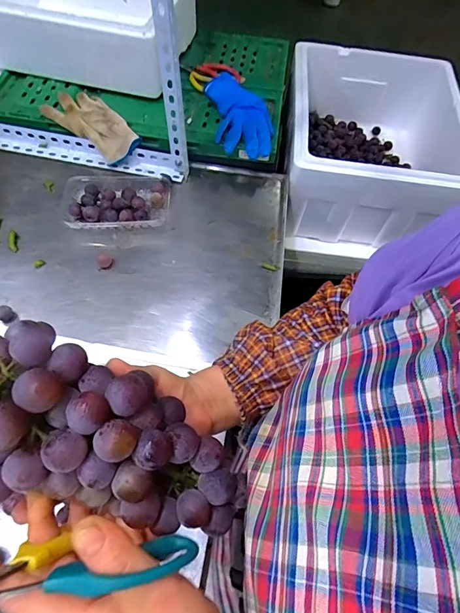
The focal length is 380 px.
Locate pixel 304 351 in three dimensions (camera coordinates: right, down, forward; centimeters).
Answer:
(7.4, 4.5, 37.7)

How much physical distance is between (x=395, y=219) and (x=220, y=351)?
480mm

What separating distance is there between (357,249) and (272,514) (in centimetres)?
70.7

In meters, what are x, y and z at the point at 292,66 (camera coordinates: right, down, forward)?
(0.141, -0.540, 0.862)

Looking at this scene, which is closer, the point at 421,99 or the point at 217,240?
the point at 217,240

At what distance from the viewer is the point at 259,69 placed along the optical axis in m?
0.81

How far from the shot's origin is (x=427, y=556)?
17.5cm

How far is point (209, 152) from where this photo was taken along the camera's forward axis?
716 mm

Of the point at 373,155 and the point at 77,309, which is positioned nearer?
the point at 77,309

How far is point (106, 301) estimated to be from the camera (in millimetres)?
605

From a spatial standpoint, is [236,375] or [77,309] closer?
[236,375]

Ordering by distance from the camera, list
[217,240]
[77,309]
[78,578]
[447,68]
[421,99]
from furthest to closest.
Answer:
[421,99]
[447,68]
[217,240]
[77,309]
[78,578]

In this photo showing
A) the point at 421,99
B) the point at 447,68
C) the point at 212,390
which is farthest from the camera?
the point at 421,99

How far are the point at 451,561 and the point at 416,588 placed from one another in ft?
0.07

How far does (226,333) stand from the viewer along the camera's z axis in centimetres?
58.1

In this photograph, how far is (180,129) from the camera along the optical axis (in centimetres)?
65.8

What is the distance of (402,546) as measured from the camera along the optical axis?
184 millimetres

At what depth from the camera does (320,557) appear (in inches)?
8.07

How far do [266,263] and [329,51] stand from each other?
0.54 meters

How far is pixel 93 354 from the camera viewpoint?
0.52 metres

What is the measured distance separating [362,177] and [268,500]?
1.975ft

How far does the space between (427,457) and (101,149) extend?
70.9 cm

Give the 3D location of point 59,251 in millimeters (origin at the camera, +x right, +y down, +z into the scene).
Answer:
(-285, -93, 641)
